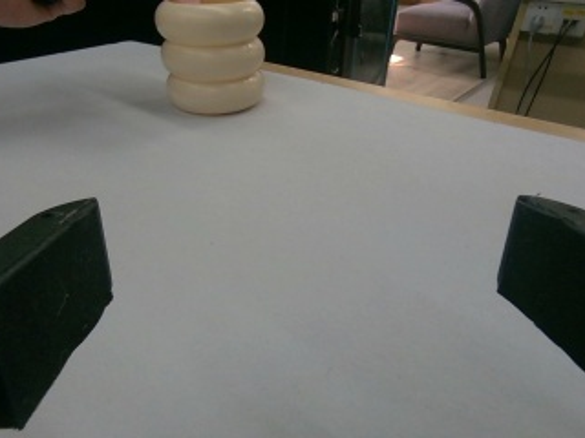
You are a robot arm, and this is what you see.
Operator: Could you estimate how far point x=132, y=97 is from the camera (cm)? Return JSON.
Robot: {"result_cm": 43.5}
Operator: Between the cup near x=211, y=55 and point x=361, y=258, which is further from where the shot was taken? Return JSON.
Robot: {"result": "cup near x=211, y=55"}
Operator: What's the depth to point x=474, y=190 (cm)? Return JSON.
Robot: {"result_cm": 28.5}
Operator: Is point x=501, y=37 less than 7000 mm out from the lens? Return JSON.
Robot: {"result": true}
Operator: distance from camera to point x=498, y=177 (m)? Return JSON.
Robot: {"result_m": 0.301}
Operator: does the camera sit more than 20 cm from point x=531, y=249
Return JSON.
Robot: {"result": false}
